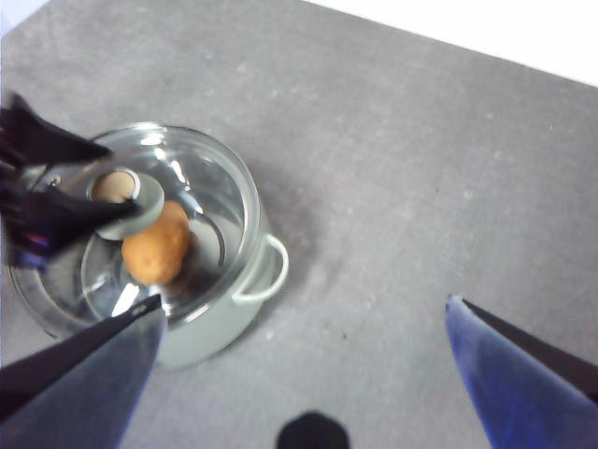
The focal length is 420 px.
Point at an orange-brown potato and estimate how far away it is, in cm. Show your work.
Location: (157, 248)
Opposite edges: (131, 275), (188, 224)
Span in pixels = √((188 - 131)² + (275 - 224)²) = 76 px
Actual span ≈ 7.8 cm
Distance = focal length × actual span / span in pixels = 420 × 7.8 / 76 = 43.1 cm
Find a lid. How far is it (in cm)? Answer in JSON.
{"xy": [210, 182], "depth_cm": 48.5}
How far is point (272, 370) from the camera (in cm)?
47.2
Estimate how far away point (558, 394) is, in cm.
8.3
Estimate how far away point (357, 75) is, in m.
0.68
